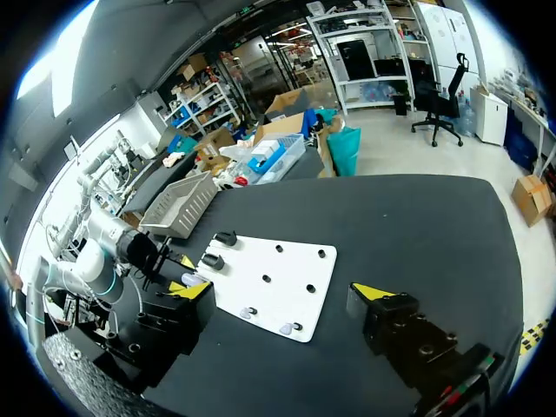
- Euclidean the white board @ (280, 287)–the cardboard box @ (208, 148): 2868mm
